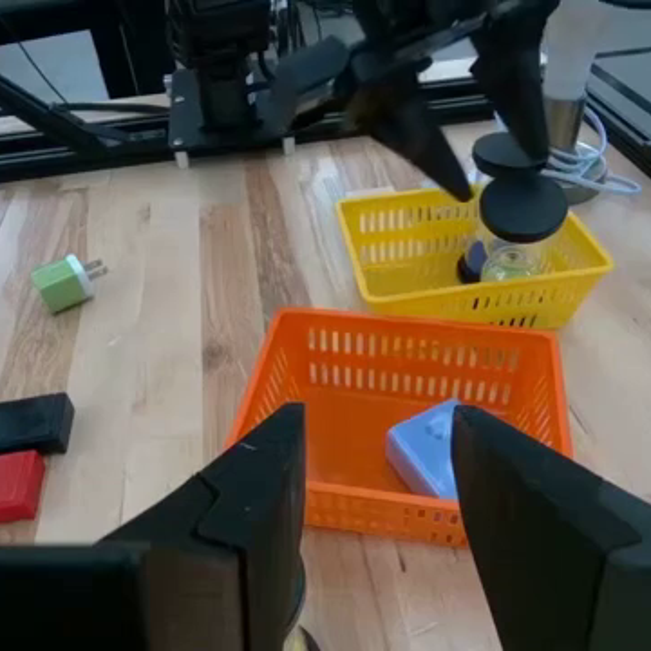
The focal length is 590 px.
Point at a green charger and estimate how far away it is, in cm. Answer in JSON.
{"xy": [60, 279], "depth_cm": 41.9}
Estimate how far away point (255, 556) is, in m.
0.065
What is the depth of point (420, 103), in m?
0.293
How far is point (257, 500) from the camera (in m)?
0.069
